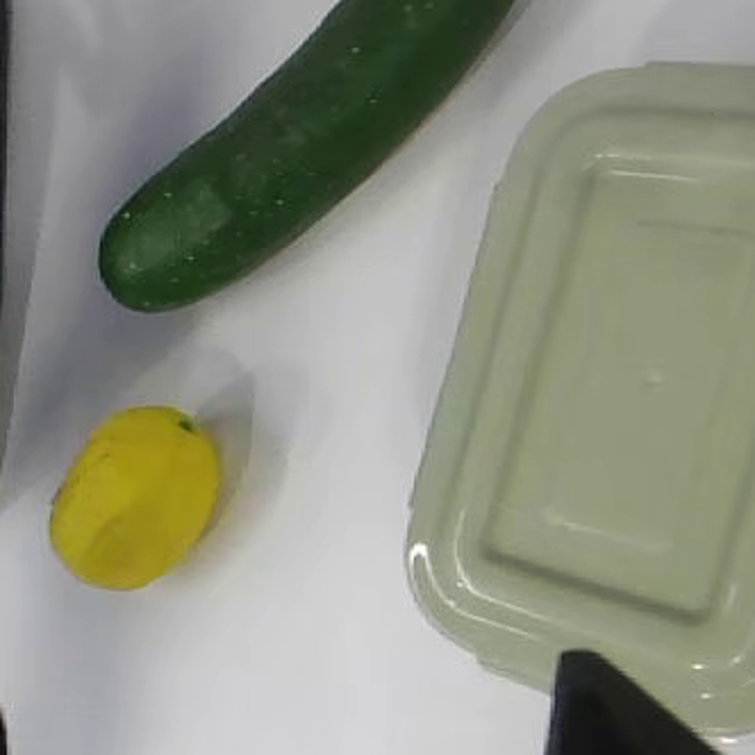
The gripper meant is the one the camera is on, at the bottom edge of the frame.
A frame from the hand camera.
the lemon distance (gripper tips) - 9.5 inches
Image up/down needed from the gripper's centerline for the cucumber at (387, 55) - up
the cucumber lateral position vs fingertips - right by 1.5 inches
the cucumber ahead of fingertips along the gripper's axis - 9.6 inches
